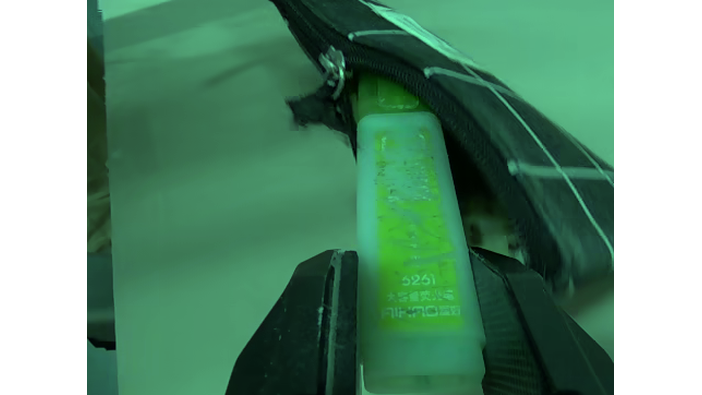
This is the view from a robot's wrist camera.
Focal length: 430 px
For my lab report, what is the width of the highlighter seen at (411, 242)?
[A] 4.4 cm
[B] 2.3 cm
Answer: B
